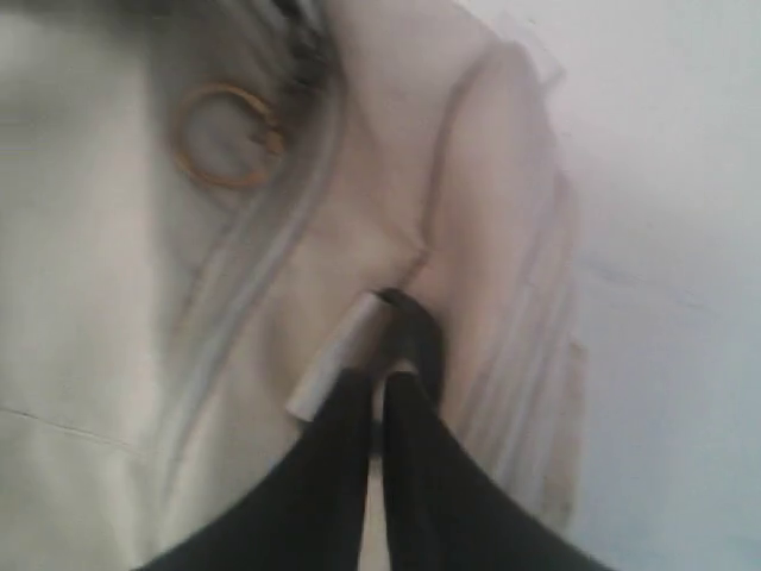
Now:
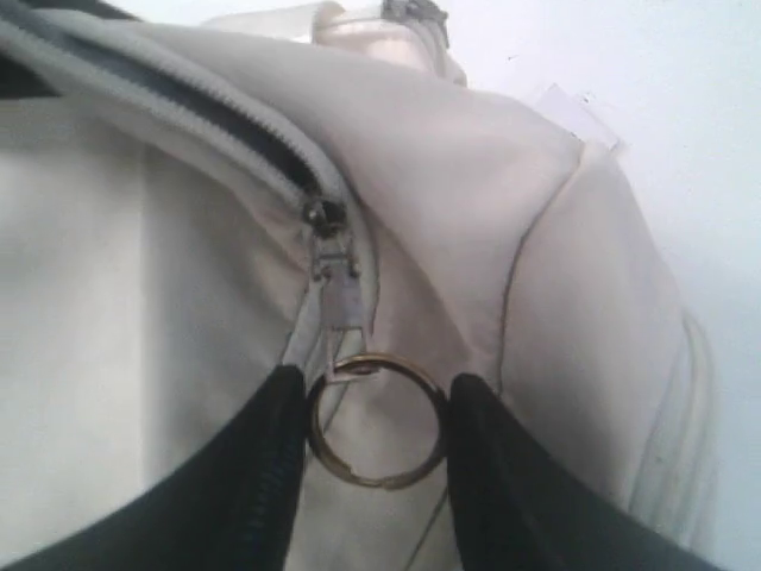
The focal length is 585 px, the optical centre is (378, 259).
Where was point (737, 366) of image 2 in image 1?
[640, 271]
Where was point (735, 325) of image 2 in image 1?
[641, 237]
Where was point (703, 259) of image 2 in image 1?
[621, 181]
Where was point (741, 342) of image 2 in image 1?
[645, 250]
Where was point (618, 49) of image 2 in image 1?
out of view
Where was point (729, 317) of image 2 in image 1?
[637, 229]
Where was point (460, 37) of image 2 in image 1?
out of view
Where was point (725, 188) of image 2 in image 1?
[645, 121]
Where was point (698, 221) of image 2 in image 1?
[620, 148]
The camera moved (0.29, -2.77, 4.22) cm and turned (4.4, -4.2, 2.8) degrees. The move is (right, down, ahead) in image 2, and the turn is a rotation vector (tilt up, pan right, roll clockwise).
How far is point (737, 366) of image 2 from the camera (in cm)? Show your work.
Same point in image 1: (640, 271)
Lens distortion: small
Corrected for the turn = (640, 271) rotated by (-4.4, 4.2, -2.8) degrees = (696, 303)
Shift in y = 303 - 366 = -63 px
Pixels from centre = 303 - 259 = 44 px
Depth = (focal length * move down - pixels from centre * move ahead) / shift = (585 * (-2.77) - 44 * 4.22) / (-63) = (-1620.45 - 185.68) / (-63) = -1806.13 / (-63) = 28.7 cm
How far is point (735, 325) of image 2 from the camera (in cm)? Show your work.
Same point in image 1: (641, 237)
Lens distortion: small
Corrected for the turn = (641, 237) rotated by (-4.4, 4.2, -2.8) degrees = (694, 268)
Shift in y = 268 - 325 = -57 px
Pixels from centre = 268 - 259 = 9 px
Depth = (focal length * move down - pixels from centre * move ahead) / shift = (585 * (-2.77) - 9 * 4.22) / (-57) = (-1620.45 - 37.98) / (-57) = -1658.43 / (-57) = 29.1 cm
